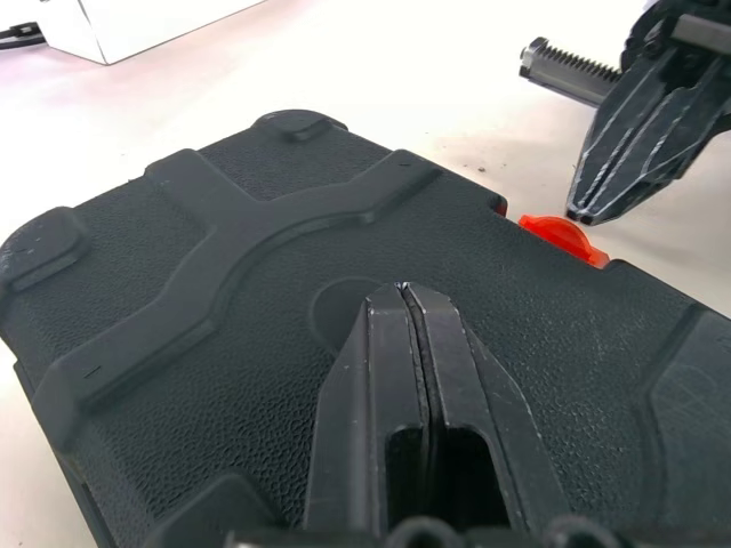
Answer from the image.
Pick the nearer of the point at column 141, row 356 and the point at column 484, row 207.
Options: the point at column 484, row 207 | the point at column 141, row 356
the point at column 141, row 356
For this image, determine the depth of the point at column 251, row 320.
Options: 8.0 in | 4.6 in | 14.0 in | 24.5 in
4.6 in
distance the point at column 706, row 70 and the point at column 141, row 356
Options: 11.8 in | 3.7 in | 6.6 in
6.6 in
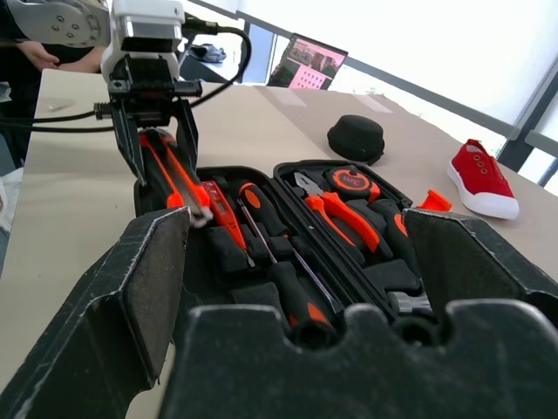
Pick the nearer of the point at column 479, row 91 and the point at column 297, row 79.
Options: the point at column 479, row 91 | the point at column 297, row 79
the point at column 479, row 91
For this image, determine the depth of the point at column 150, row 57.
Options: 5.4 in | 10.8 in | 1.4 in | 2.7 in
10.8 in
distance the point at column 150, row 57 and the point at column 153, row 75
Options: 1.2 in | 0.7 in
0.7 in
